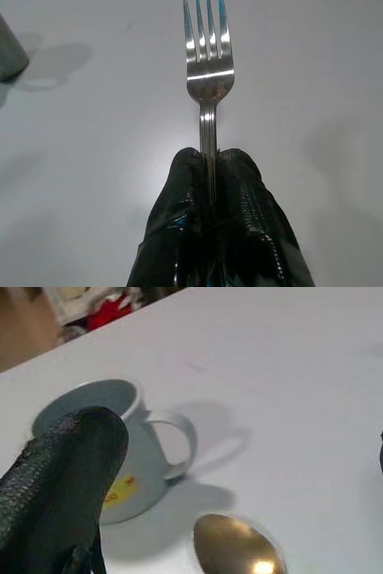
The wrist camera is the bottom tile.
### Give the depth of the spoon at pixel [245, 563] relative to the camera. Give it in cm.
22.9

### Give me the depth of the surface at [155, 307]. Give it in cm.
69.0

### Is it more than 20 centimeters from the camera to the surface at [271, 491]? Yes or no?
yes

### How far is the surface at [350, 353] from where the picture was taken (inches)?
15.6

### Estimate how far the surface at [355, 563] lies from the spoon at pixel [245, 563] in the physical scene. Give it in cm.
6.1

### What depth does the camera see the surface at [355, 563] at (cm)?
22.7

